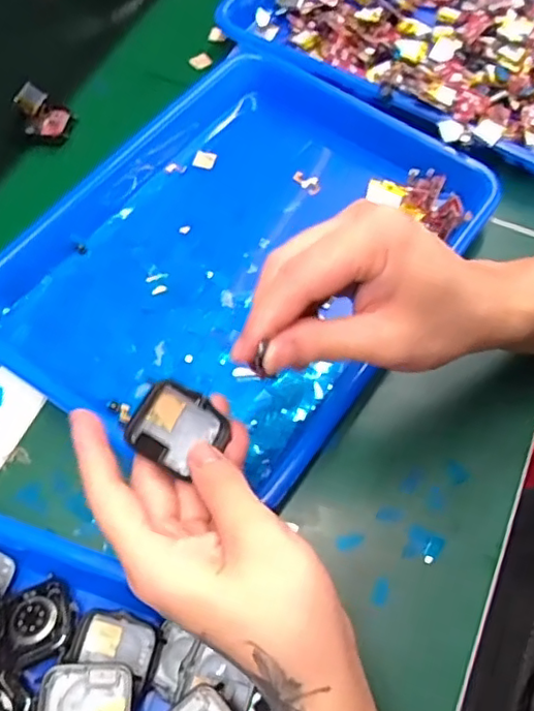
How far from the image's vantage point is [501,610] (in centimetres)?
43.8

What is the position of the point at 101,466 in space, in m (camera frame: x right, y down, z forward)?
(-0.072, 0.049, 0.263)

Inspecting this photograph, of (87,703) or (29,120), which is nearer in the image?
(87,703)

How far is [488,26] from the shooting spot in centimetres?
54.5

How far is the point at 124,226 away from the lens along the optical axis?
461 mm

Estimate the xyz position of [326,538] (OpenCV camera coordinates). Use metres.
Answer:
(0.036, 0.110, 0.351)

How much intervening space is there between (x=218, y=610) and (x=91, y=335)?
238mm

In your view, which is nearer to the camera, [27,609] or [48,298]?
[27,609]

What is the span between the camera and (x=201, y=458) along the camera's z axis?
0.27 m

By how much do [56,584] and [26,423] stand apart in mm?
108

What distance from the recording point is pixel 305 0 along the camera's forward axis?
1.875 feet

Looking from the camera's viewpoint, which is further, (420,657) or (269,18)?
(269,18)

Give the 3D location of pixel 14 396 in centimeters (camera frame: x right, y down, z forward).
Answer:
(-16.2, 2.7, 39.5)

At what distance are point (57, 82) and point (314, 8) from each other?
887mm

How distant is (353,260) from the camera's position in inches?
10.02

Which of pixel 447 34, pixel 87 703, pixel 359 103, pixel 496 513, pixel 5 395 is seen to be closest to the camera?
pixel 87 703

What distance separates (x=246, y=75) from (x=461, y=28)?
20.4 cm

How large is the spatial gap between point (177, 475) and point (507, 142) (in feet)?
1.20

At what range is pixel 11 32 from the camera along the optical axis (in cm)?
121.6

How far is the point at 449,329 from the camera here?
27.4cm

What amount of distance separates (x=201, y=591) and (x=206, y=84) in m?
0.41

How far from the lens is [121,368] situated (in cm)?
40.1

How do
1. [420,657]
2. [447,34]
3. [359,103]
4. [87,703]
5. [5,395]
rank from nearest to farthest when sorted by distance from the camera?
[87,703]
[420,657]
[5,395]
[359,103]
[447,34]
